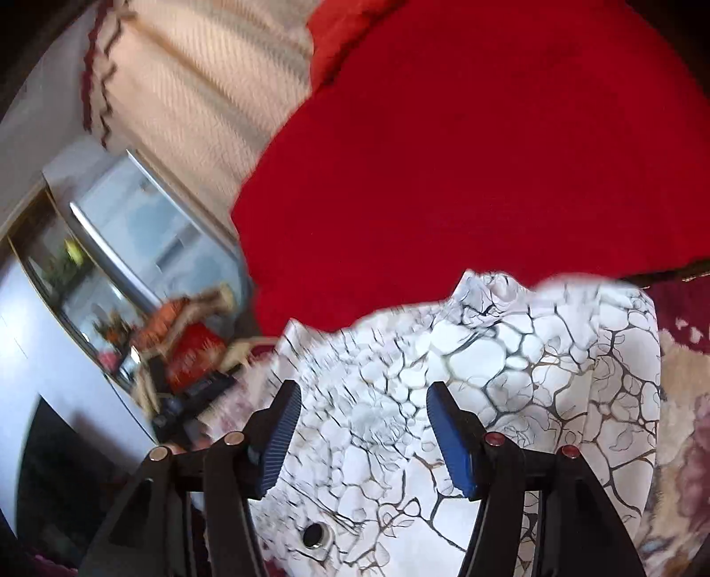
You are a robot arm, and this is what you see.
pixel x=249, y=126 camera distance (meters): 0.800
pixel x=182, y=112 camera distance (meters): 0.768
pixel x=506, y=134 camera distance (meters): 0.276
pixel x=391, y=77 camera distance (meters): 0.350
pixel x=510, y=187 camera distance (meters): 0.304
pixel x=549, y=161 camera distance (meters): 0.248
